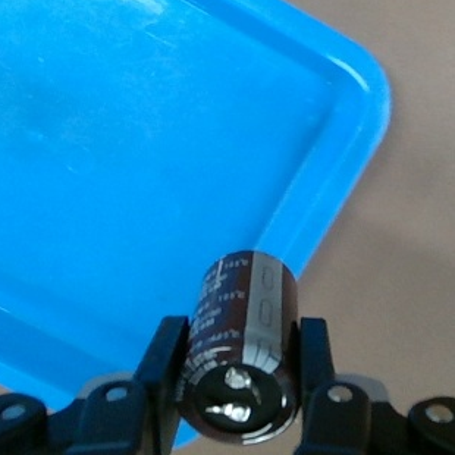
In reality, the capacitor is 2.4 cm wide.
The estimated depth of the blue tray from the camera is 32.3 cm.
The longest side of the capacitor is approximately 5.0 cm.
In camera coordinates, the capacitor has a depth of 13.0 cm.
